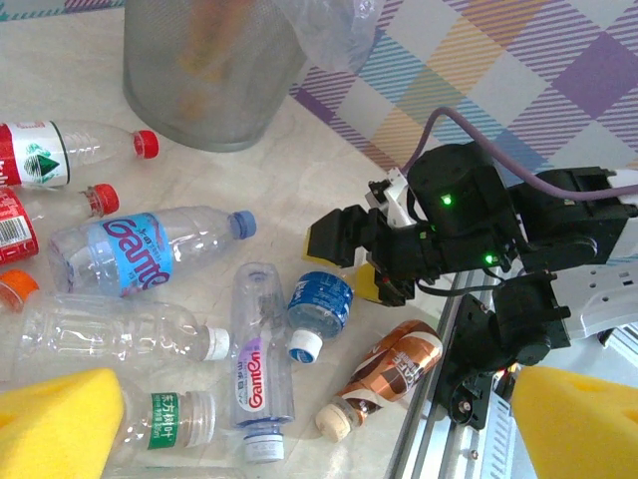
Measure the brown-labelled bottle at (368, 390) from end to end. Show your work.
Physical size ≈ 16.4 cm
Edge pixels: (324, 435), (431, 328)
Size in the image = √((431 - 324)² + (435 - 328)²) = 151 px
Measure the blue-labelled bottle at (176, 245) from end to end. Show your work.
Physical size ≈ 19.6 cm
Edge pixels: (52, 271), (255, 229)
Size in the image = √((255 - 52)² + (271 - 229)²) = 207 px
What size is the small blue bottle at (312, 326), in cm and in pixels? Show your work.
Physical size ≈ 9.3 cm
Edge pixels: (299, 361), (332, 275)
Size in the image = √((332 - 299)² + (361 - 275)²) = 92 px
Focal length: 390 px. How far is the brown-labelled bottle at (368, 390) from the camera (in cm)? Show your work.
Distance from the camera = focal length × physical size / size in the image = 390 × 16.4 / 151 = 42.4 cm
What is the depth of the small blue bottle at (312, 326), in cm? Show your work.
Distance from the camera = focal length × physical size / size in the image = 390 × 9.3 / 92 = 39.4 cm
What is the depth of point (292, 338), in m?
0.388
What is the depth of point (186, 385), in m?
0.351
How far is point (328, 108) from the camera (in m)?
0.784
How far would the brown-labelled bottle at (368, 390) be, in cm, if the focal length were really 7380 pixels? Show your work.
Distance from the camera = focal length × physical size / size in the image = 7380 × 16.4 / 151 = 801.5 cm
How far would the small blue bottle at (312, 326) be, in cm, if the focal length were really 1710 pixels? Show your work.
Distance from the camera = focal length × physical size / size in the image = 1710 × 9.3 / 92 = 172.9 cm
